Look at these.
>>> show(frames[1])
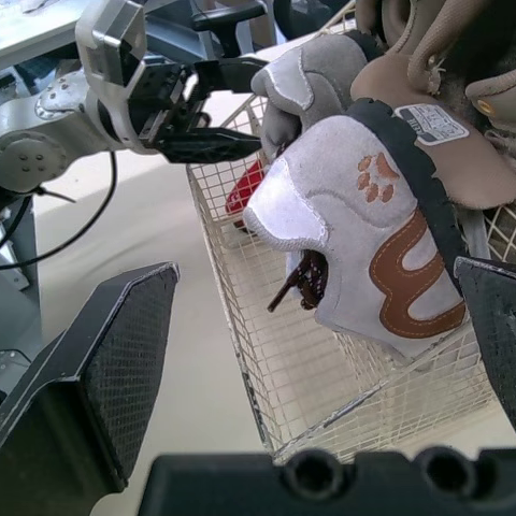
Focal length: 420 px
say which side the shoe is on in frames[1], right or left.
right
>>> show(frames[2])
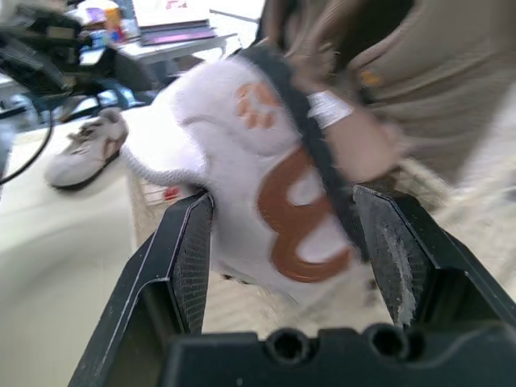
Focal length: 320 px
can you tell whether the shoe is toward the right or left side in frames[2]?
left
